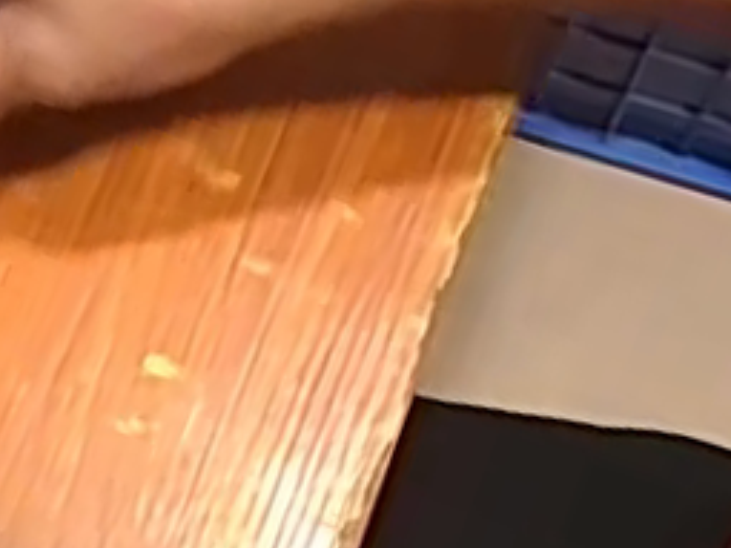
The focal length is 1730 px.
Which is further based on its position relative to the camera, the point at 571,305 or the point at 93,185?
the point at 571,305

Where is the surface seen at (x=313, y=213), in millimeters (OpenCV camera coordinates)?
(-14, -16, 466)

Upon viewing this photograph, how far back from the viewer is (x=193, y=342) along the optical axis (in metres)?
0.454

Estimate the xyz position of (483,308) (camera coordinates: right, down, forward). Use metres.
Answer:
(0.068, 0.020, 1.028)

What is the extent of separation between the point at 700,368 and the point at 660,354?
25mm

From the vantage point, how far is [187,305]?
457 mm

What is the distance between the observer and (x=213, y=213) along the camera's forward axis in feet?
1.528

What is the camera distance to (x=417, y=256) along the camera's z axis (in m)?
0.465

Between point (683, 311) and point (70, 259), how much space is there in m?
0.632

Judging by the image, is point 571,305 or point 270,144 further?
point 571,305

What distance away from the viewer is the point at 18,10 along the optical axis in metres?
0.387

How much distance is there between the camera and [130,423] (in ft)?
1.452

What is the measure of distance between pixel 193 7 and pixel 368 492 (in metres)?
0.136

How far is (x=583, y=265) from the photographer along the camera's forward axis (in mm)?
1025

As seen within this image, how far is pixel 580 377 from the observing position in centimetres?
104.9

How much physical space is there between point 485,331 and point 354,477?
59.3cm

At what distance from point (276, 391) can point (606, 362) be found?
61.9cm

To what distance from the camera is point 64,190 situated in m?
0.466

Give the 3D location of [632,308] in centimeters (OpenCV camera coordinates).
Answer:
(15.4, 2.0, 103.6)

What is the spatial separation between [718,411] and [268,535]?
26.13 inches

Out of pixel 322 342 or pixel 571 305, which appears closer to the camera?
pixel 322 342
